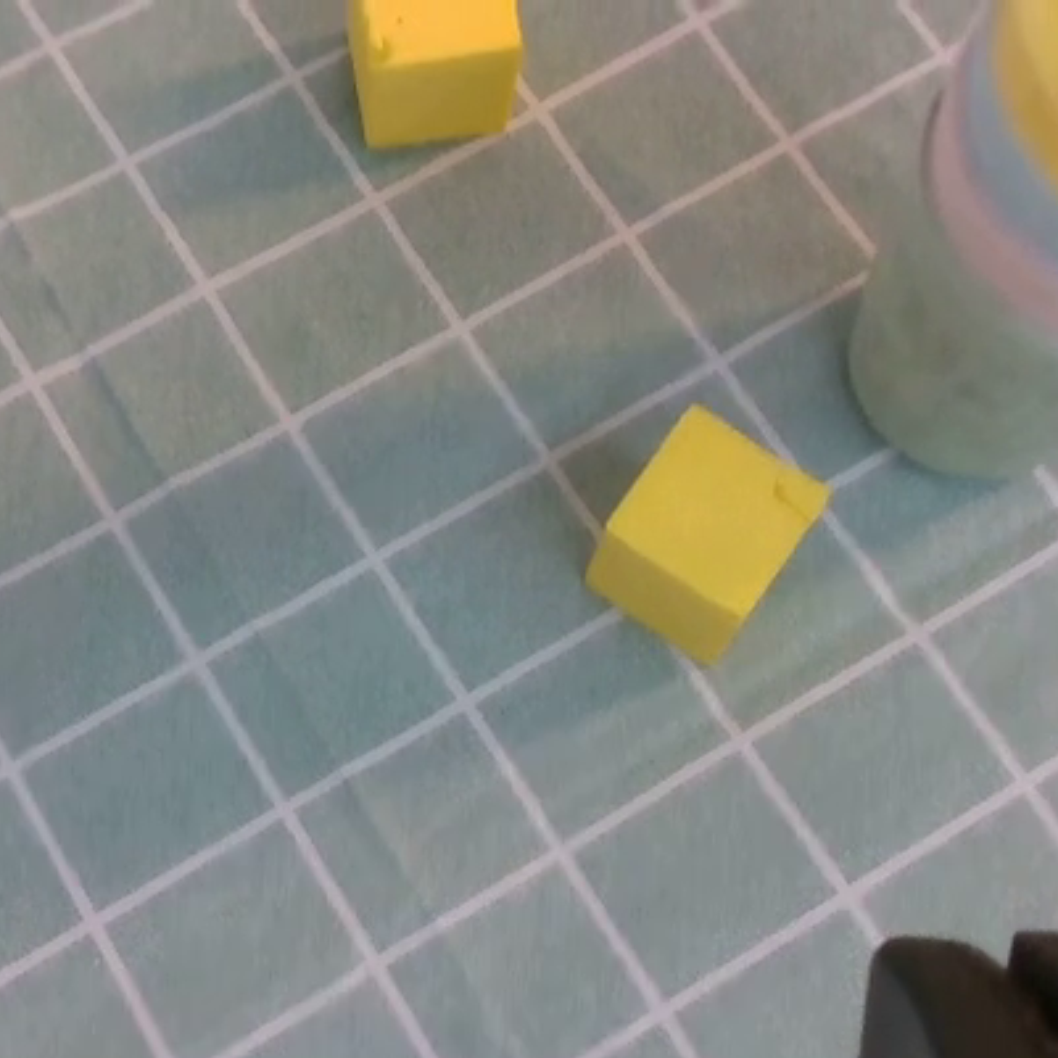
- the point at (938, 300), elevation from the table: 3 inches
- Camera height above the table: 14 inches
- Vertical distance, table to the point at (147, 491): 0 inches
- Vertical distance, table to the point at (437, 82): 1 inch
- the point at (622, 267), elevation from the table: 0 inches
